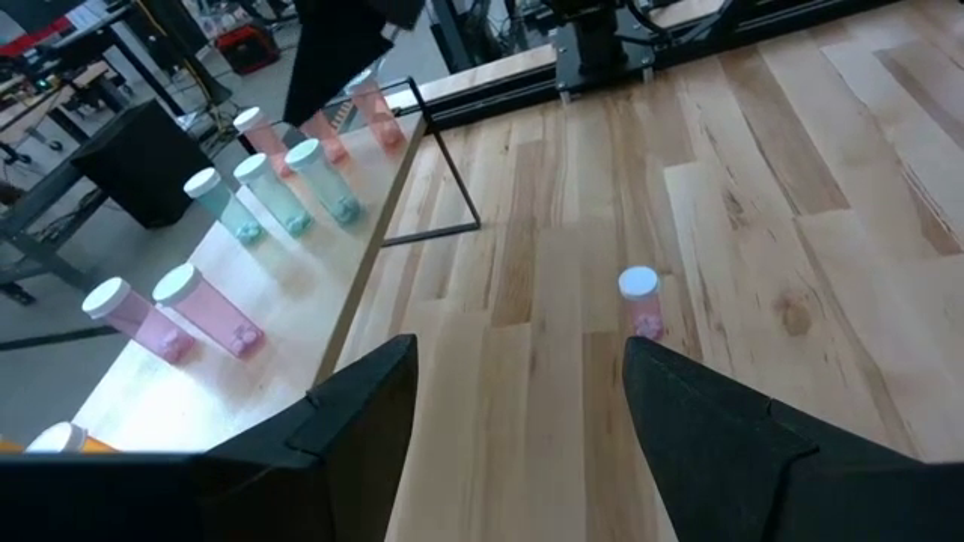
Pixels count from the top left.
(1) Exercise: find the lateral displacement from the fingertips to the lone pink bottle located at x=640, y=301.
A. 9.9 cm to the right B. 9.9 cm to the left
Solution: A
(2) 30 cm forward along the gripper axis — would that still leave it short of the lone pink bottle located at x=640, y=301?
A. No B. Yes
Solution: A
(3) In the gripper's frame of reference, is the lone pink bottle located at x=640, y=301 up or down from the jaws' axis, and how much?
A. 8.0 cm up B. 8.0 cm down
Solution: B
